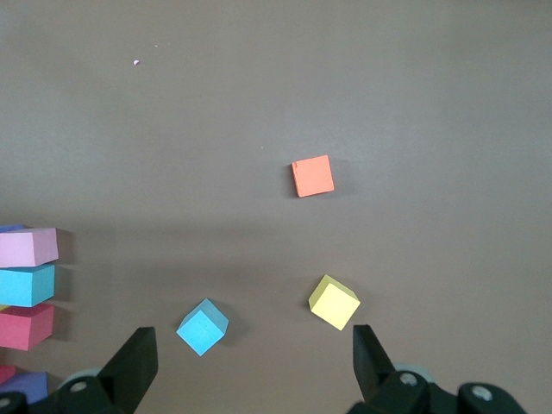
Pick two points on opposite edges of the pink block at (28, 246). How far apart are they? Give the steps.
Physical size ~ 6.5 cm
Edge pixels: (28, 228), (29, 266)
Size in pixels = sqrt((29 - 28)**2 + (266 - 228)**2) = 38 px
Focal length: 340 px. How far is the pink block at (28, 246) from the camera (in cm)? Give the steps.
Distance = focal length * physical size / size in pixels = 340 * 6.5 / 38 = 58.2 cm
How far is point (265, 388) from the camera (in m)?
0.641
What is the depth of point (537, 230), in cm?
61.5
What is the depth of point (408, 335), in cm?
63.1
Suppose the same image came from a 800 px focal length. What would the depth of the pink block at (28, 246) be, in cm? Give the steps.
Distance = focal length * physical size / size in pixels = 800 * 6.5 / 38 = 136.8 cm
